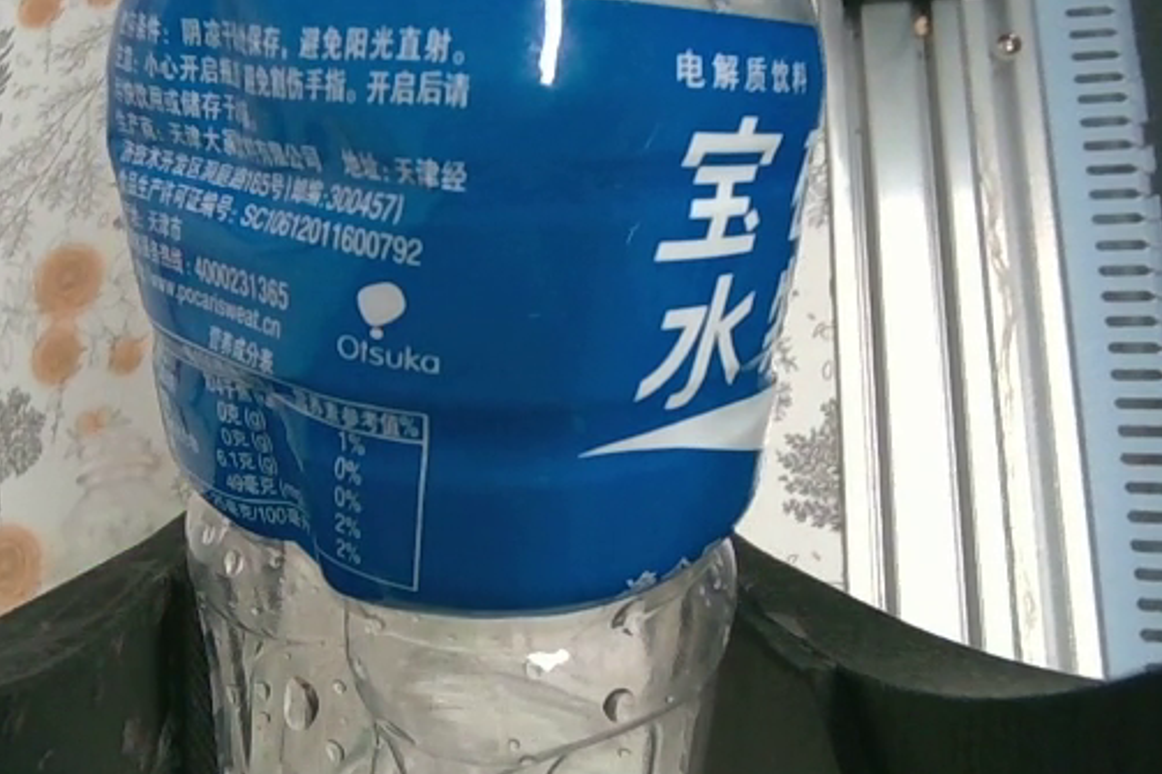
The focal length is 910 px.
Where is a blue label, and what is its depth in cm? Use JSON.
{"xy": [465, 234], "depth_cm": 6.5}
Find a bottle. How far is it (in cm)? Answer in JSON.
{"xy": [465, 91], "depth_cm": 6.2}
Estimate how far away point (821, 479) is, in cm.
36.9
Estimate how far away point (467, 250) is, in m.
0.065
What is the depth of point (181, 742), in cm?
9.5
